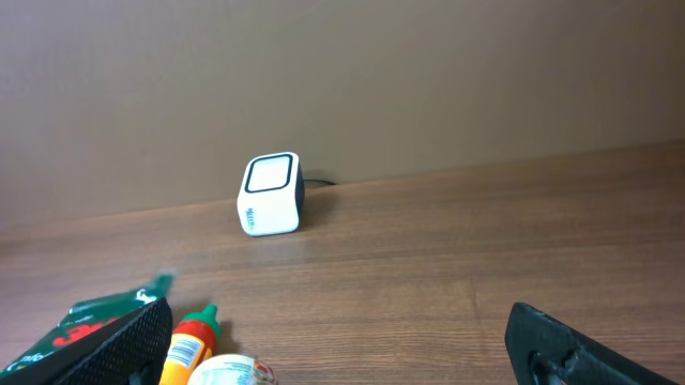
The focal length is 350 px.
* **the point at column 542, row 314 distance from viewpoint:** 8.2 centimetres
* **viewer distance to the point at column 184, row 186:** 68.2 centimetres
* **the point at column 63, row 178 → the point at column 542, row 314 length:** 86.6 centimetres
